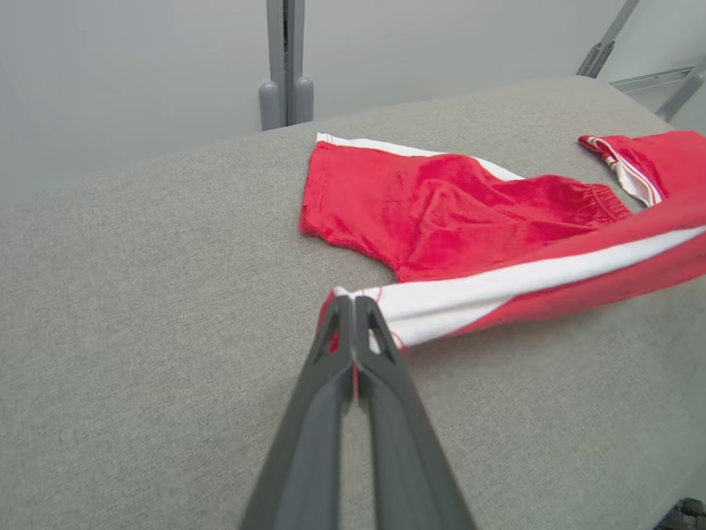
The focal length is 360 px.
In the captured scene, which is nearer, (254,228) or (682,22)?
(254,228)

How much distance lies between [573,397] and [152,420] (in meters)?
0.30

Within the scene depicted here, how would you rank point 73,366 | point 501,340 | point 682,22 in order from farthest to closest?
point 682,22 → point 501,340 → point 73,366

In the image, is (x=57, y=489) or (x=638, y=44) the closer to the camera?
(x=57, y=489)

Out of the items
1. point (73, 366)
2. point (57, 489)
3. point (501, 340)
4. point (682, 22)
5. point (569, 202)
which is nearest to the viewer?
point (57, 489)

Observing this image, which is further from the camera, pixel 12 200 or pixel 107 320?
pixel 12 200

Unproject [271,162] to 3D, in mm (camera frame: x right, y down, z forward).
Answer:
(-85, -107, 378)

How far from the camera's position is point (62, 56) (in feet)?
1.56

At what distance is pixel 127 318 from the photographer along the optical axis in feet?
0.87

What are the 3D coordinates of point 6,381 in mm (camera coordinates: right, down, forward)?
(-228, 77, 235)

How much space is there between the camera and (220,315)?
272mm

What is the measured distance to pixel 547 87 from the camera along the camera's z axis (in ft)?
1.87

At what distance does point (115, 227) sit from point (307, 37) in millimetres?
496

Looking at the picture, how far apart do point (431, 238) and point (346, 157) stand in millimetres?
134

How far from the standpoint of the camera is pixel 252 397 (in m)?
0.24

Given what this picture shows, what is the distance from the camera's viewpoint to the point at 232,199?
340 mm

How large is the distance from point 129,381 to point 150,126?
52.9 centimetres

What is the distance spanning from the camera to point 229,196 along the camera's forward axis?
0.34 metres

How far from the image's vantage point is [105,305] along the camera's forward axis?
0.883 feet

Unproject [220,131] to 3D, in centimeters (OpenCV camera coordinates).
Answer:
(-25.2, -25.3, 68.6)

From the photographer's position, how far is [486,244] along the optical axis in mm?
314

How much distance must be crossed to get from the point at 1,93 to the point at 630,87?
1771 mm

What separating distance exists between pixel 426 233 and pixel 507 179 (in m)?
0.14
